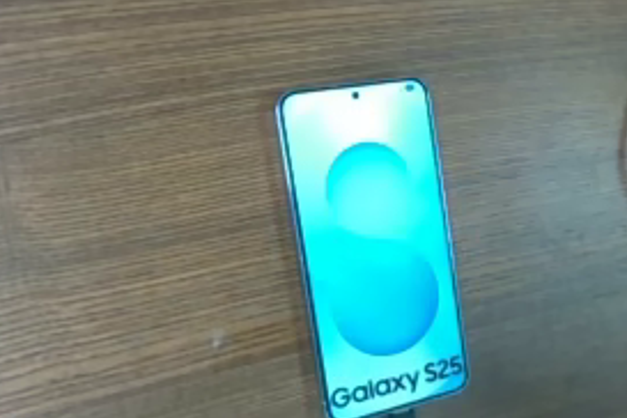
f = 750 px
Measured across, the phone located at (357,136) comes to 7 centimeters.
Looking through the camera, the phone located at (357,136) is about 33 centimeters away.
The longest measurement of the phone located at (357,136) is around 14 centimeters.
